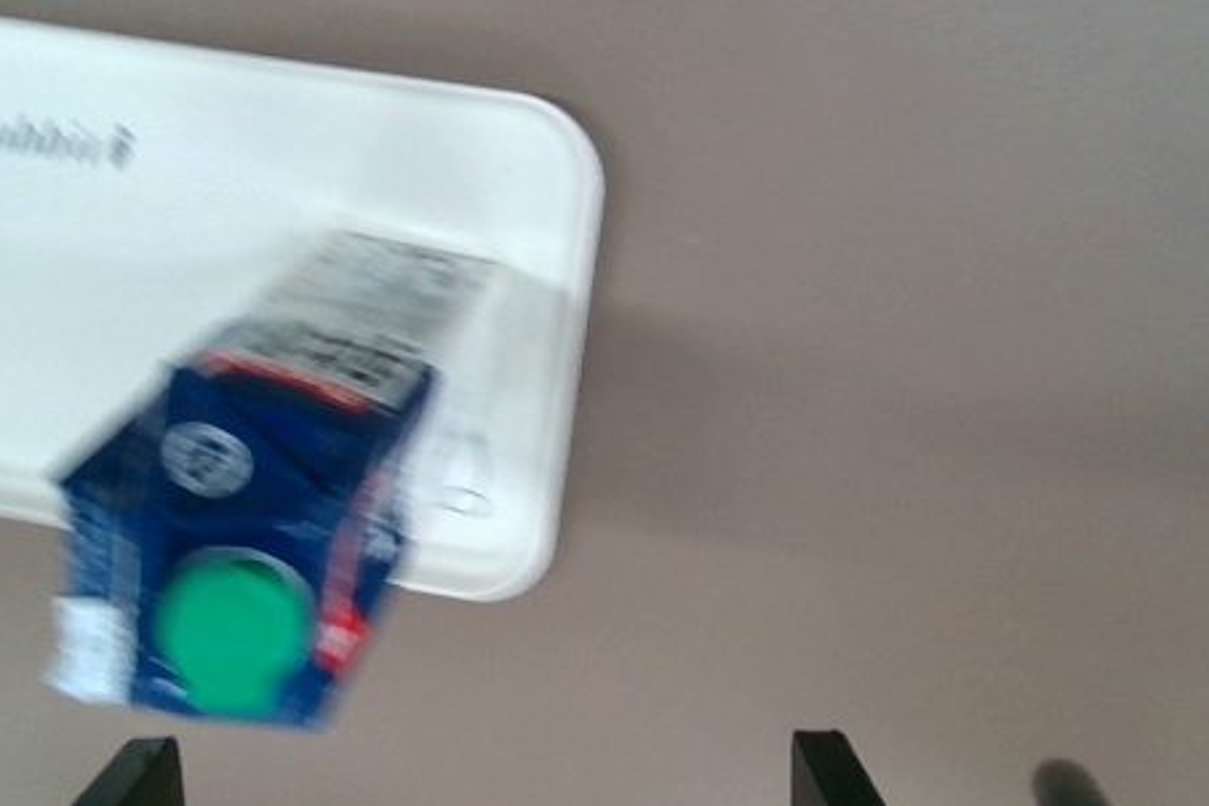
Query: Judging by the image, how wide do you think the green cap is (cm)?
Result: 3.5 cm
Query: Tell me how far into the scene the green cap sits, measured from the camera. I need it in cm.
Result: 23.4 cm
